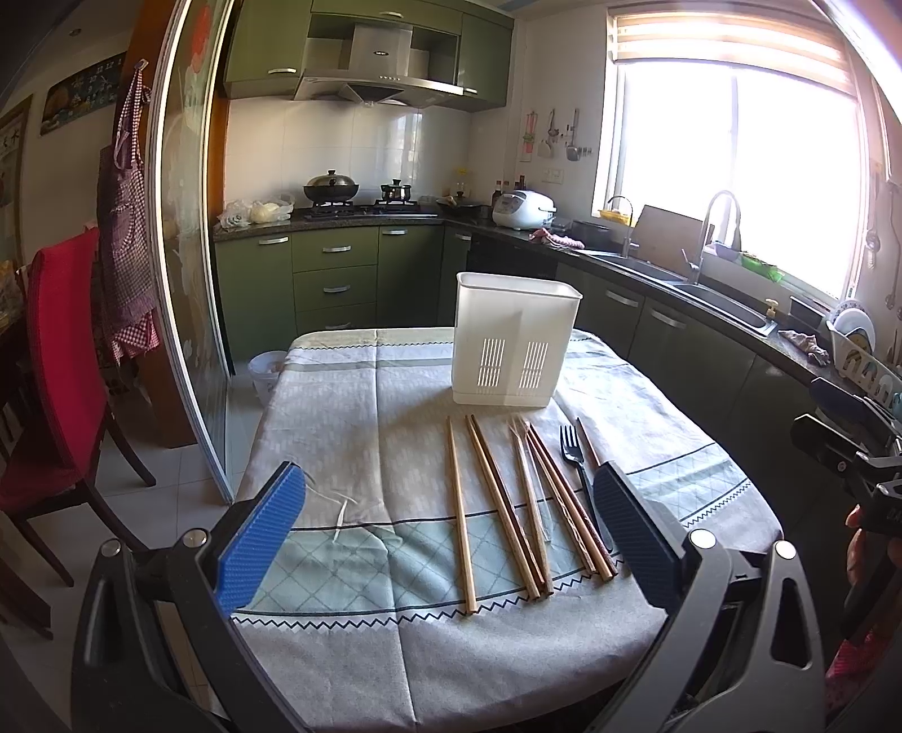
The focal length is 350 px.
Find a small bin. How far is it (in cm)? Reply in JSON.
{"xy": [514, 324], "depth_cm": 39.1}
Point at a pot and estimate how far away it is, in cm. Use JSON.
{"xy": [333, 186], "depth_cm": 161.5}
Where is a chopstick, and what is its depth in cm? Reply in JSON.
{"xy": [452, 449], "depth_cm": 37.0}
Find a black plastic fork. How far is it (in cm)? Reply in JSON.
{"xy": [571, 451], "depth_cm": 37.7}
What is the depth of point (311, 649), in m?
0.169
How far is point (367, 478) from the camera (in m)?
0.324
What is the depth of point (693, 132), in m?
1.055
